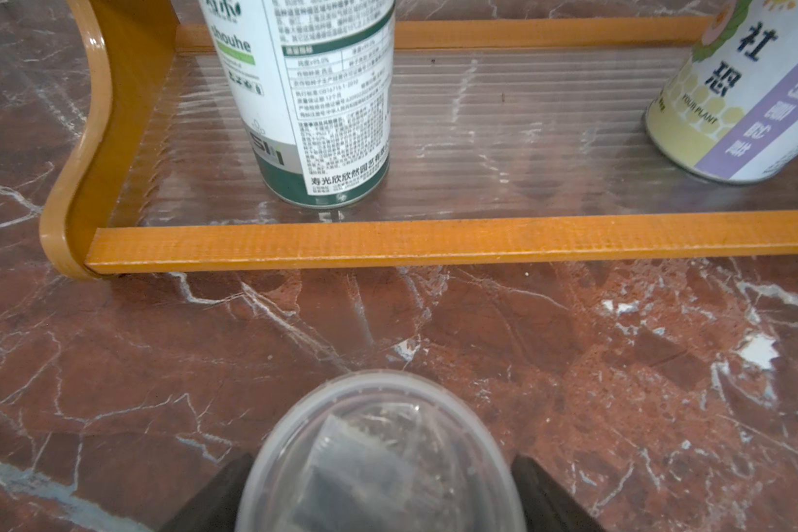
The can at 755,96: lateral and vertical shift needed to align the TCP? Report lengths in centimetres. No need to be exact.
Right by 17 cm, then up by 9 cm
